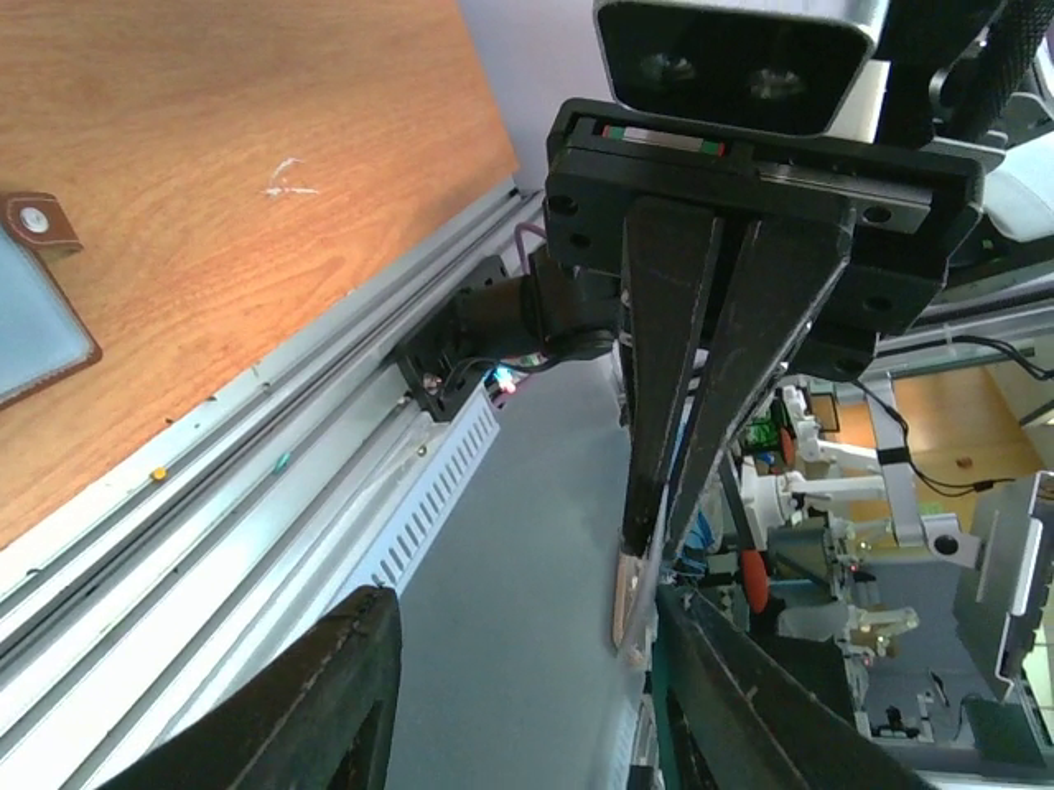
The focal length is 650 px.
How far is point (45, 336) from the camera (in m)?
0.227
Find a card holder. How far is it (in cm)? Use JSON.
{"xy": [45, 344], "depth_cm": 22.7}
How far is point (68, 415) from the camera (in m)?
0.251
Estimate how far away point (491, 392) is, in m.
0.543
